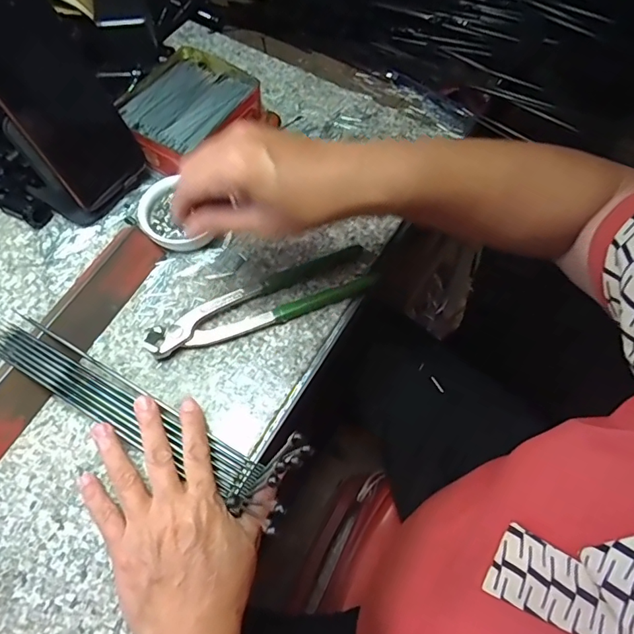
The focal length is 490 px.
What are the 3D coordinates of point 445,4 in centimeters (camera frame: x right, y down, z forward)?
(14.9, -36.2, 57.0)

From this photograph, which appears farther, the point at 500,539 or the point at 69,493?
the point at 69,493

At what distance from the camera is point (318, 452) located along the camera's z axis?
106.6 cm

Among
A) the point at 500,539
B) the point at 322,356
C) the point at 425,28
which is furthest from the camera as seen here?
the point at 425,28

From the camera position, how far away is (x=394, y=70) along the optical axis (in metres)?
0.585

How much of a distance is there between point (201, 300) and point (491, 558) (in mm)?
292

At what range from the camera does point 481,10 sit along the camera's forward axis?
56.4cm

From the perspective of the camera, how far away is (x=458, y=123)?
56.4 cm

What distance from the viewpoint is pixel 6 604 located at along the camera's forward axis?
12.74 inches

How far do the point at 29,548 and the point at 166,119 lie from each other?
0.380 m

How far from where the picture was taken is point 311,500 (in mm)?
1030

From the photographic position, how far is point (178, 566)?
0.308 m

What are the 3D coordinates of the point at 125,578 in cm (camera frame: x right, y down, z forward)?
(-12.0, 16.5, 31.0)

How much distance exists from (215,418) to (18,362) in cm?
15.2

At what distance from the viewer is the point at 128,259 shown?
0.427m

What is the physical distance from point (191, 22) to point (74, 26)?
0.147 meters

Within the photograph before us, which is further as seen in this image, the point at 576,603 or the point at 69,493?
the point at 69,493

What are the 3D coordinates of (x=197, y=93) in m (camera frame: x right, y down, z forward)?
(-0.123, -0.228, 0.502)

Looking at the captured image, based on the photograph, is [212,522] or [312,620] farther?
[312,620]

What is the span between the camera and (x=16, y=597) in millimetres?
325

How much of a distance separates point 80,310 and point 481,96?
0.475m

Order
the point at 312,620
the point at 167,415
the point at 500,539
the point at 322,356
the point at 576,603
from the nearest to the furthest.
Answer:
1. the point at 576,603
2. the point at 500,539
3. the point at 167,415
4. the point at 322,356
5. the point at 312,620

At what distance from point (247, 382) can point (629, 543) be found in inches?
10.50
